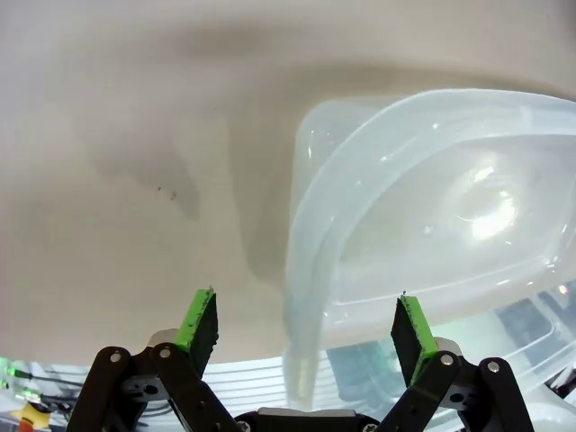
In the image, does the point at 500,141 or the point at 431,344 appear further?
the point at 500,141

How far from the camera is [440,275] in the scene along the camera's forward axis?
0.759 ft

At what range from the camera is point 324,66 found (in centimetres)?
14.2

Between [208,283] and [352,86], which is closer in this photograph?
[352,86]

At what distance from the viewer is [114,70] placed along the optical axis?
12.5 cm

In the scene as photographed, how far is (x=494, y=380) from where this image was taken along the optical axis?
0.264 ft

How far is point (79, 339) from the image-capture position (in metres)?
0.21

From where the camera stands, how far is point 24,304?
0.596ft

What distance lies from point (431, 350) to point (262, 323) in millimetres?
147

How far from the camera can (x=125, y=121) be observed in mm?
138

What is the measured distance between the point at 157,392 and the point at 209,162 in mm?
108

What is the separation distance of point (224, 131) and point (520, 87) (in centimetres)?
18.8

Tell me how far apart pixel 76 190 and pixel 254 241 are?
105 mm

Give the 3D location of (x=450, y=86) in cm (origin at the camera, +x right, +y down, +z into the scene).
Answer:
(9.1, -7.5, 15.6)

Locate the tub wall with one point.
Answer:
(302,360)

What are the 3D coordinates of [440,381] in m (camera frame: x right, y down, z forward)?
(0.046, 0.049, 0.083)

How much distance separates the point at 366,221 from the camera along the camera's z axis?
193 mm

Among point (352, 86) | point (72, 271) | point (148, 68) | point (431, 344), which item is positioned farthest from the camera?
point (72, 271)
